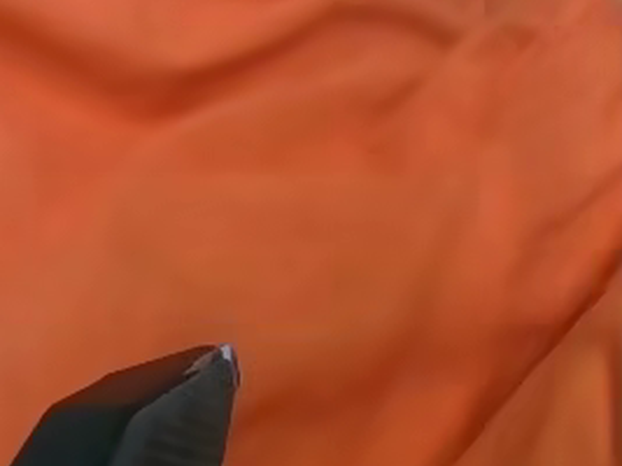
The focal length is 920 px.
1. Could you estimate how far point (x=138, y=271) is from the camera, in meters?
0.182
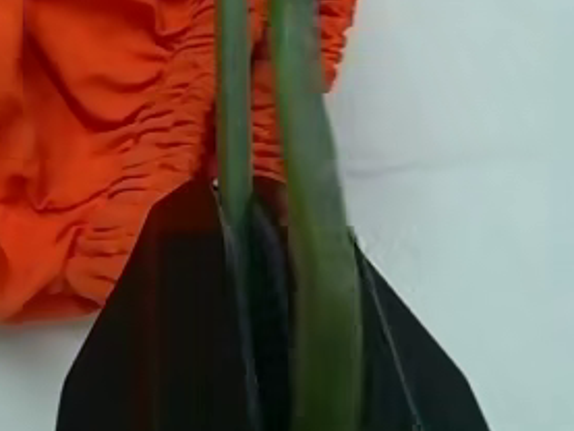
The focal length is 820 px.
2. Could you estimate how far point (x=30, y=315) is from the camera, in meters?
0.117
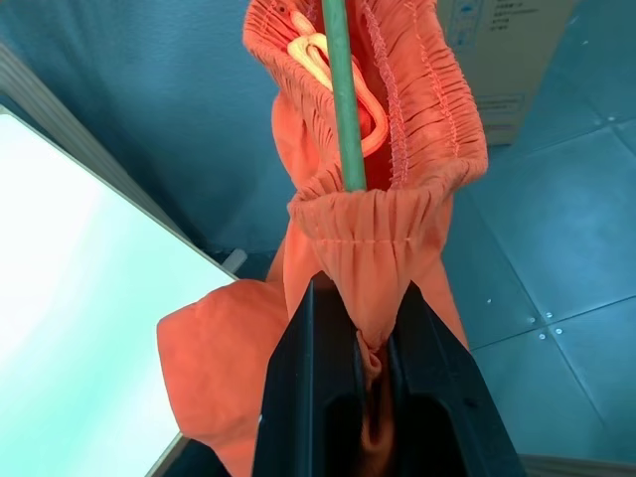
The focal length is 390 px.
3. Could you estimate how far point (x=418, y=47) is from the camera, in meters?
0.099
